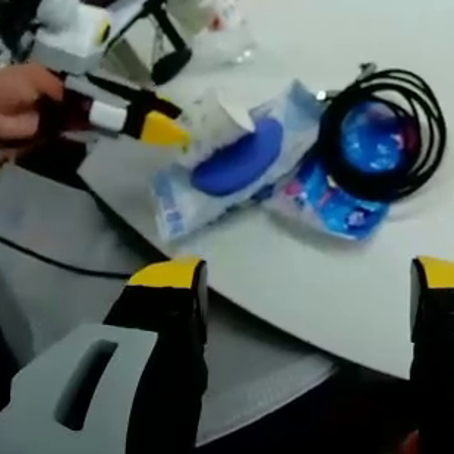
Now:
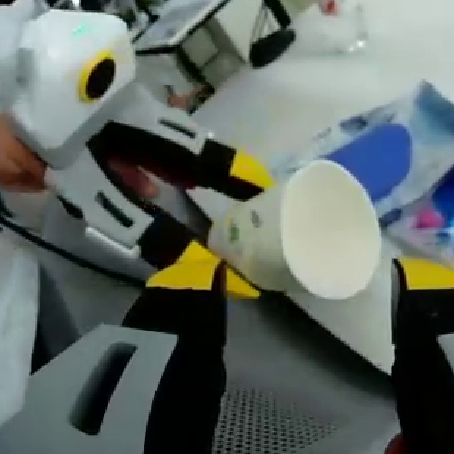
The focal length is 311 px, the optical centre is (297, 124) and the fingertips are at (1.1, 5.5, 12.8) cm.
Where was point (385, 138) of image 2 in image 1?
[261, 130]
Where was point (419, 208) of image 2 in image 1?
[286, 183]
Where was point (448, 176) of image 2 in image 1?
[309, 154]
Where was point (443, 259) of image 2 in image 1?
[302, 221]
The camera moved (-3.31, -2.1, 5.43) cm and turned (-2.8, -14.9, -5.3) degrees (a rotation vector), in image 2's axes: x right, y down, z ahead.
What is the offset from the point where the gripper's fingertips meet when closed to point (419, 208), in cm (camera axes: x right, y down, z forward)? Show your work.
Same point in image 1: (286, 183)
Lens distortion: too large to triangulate
Estimated depth ≈ 20.7 cm
Right of the camera ≈ 8.8 cm
Down from the camera ≈ 6.1 cm
From the fingertips = (right, down, depth) − fingertips = (8.8, 6.1, 20.7) − (1.1, 5.5, 12.8) = (7.7, 0.6, 7.9) cm
Between the fingers? no
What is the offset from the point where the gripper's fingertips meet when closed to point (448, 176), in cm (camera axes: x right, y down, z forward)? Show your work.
Same point in image 1: (309, 154)
Lens distortion: too large to triangulate
Estimated depth ≈ 20.8 cm
Right of the camera ≈ 11.2 cm
Down from the camera ≈ 3.9 cm
From the fingertips = (right, down, depth) − fingertips = (11.2, 3.9, 20.8) − (1.1, 5.5, 12.8) = (10.1, -1.6, 8.0) cm
Between the fingers? no
